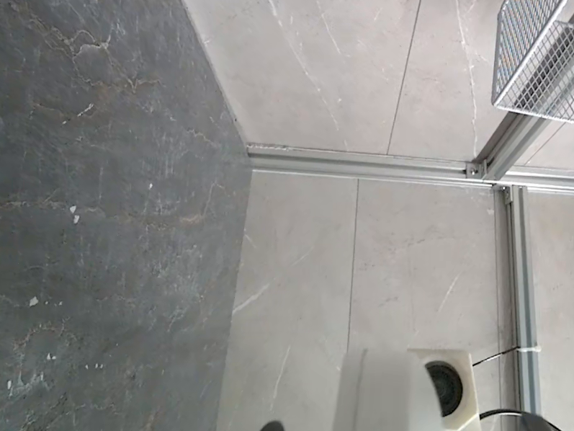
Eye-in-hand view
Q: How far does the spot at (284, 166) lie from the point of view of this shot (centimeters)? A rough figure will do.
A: Around 88 centimeters.
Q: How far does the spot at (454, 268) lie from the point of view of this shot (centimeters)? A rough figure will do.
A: Around 82 centimeters.
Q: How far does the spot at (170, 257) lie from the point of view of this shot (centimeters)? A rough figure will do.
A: Around 50 centimeters.
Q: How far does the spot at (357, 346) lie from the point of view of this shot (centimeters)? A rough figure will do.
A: Around 81 centimeters.
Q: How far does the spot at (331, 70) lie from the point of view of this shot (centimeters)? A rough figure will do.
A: Around 61 centimeters.
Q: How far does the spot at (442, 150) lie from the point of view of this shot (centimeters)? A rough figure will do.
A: Around 80 centimeters.
